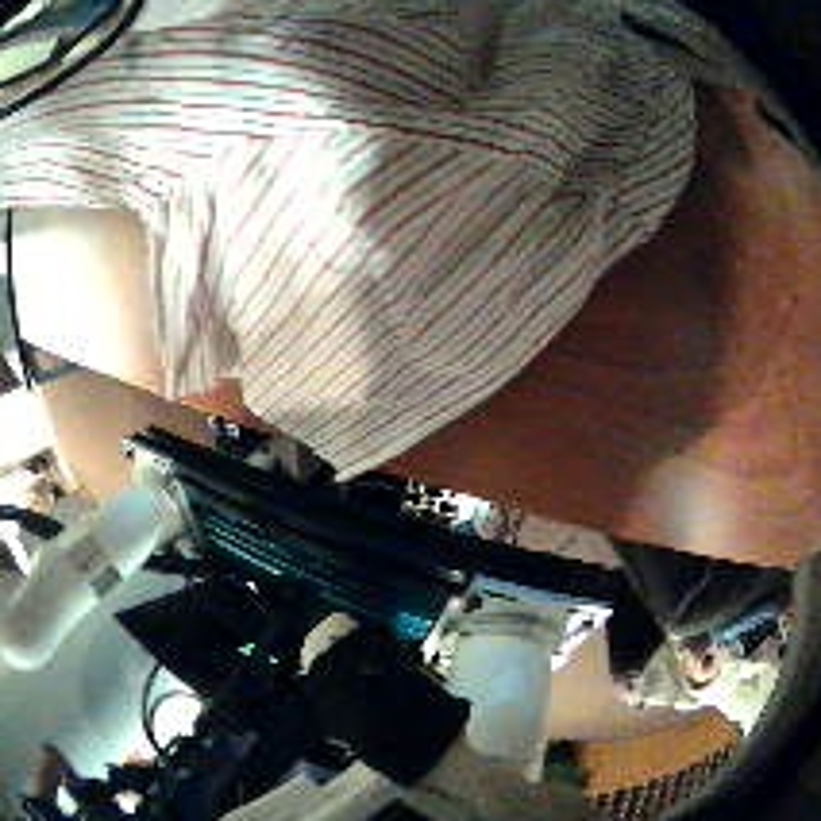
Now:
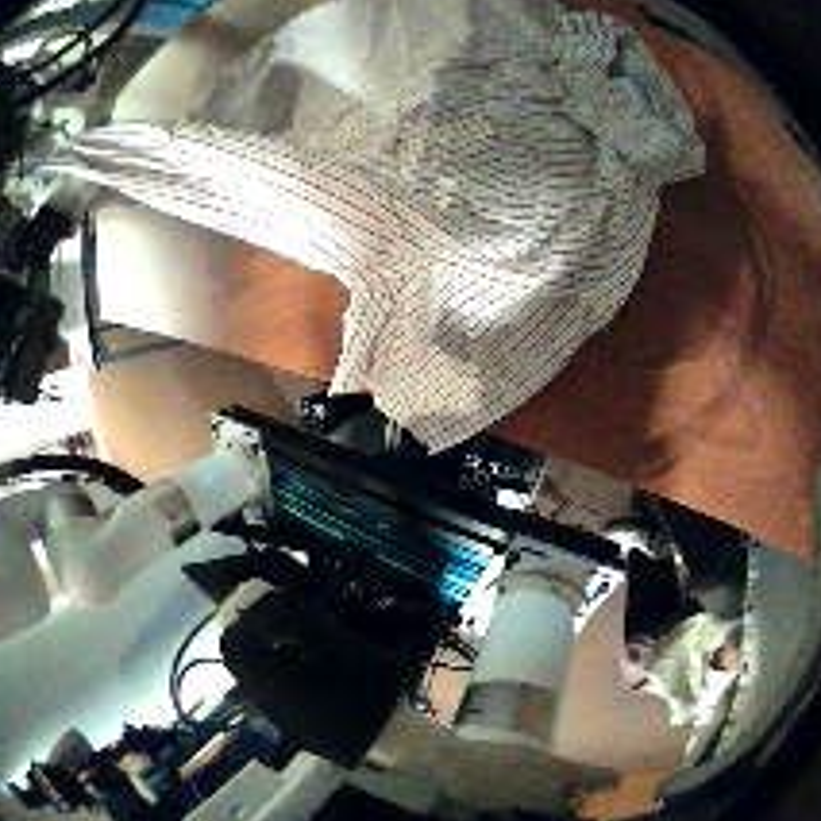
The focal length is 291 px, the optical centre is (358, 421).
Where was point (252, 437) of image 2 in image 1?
[165, 466]
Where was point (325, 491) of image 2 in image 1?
[251, 525]
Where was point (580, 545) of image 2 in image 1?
[550, 579]
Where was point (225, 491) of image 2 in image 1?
[143, 531]
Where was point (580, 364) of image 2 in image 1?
[562, 369]
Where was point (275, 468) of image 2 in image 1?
[195, 500]
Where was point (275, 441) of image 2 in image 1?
[189, 470]
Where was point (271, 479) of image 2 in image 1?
[194, 511]
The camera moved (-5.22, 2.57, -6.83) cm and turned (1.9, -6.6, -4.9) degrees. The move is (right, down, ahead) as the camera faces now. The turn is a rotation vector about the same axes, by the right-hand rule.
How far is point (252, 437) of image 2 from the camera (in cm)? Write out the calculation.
Match in image 1: (165, 466)
Lens distortion: too large to triangulate
Depth by eye ≈ 42.2 cm
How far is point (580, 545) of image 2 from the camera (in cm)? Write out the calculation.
Match in image 1: (550, 579)
Lens distortion: too large to triangulate
Depth by eye ≈ 23.8 cm
